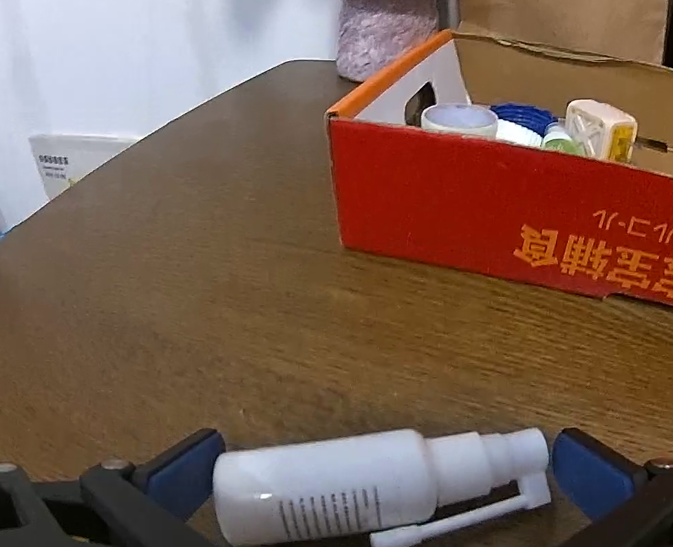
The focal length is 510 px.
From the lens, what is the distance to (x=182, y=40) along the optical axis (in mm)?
702

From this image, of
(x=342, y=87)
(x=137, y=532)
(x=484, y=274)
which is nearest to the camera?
(x=137, y=532)

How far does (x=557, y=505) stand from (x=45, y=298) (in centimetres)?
26.8

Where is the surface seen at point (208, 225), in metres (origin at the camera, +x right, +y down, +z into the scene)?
(-0.075, -0.029, 0.297)

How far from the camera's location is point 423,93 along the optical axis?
1.060 feet

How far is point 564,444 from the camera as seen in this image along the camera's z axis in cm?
12.3

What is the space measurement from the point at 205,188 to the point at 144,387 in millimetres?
171

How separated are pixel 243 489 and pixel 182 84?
0.75 meters

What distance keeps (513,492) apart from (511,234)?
4.45 inches

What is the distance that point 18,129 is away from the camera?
103.8 cm

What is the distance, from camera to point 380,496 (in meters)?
0.13

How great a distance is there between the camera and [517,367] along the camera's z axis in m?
0.19

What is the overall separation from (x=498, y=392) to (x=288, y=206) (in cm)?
17.4

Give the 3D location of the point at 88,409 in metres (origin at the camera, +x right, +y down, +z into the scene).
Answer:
(-0.104, 0.054, 0.191)

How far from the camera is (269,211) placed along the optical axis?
30.1 centimetres

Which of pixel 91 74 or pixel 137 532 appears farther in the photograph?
pixel 91 74

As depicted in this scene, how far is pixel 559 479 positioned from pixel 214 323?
0.524 feet

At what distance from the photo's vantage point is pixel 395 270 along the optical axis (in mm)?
246

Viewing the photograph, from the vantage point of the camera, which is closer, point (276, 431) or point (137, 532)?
point (137, 532)

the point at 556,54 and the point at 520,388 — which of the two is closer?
the point at 520,388

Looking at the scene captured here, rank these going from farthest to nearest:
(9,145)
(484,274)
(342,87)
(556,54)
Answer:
(9,145), (342,87), (556,54), (484,274)

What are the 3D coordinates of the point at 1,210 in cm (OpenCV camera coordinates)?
(-102.5, -20.7, 131.9)

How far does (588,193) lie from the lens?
0.610ft
